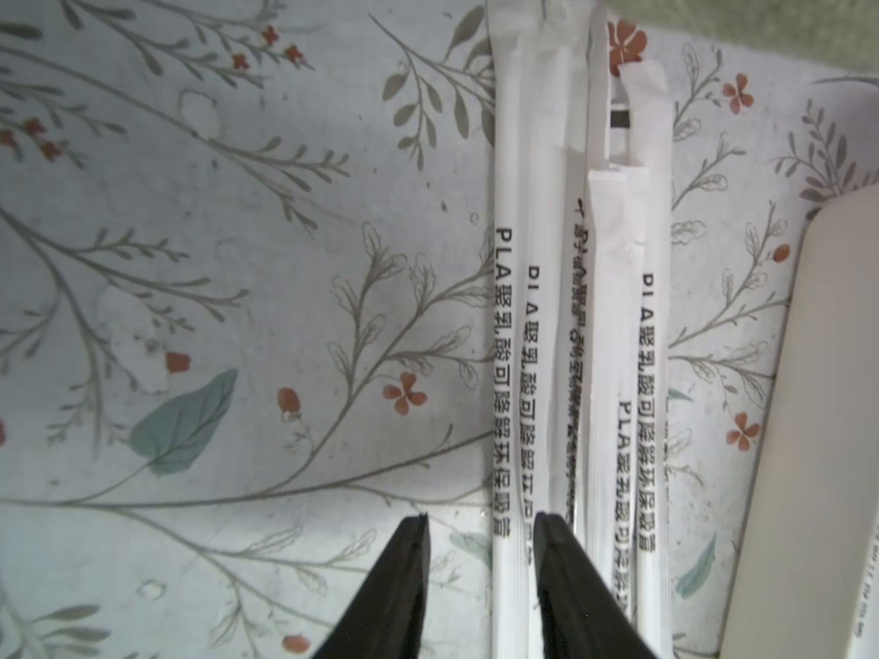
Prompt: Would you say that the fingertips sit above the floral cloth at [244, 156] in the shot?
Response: No.

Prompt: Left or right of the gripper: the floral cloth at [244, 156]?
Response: Left for the floral cloth at [244, 156].

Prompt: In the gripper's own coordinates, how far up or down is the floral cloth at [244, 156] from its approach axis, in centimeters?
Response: It's 8 cm up.

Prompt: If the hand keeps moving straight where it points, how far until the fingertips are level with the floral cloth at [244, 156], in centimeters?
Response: About 4 cm.

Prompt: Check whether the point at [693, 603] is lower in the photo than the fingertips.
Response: Yes.

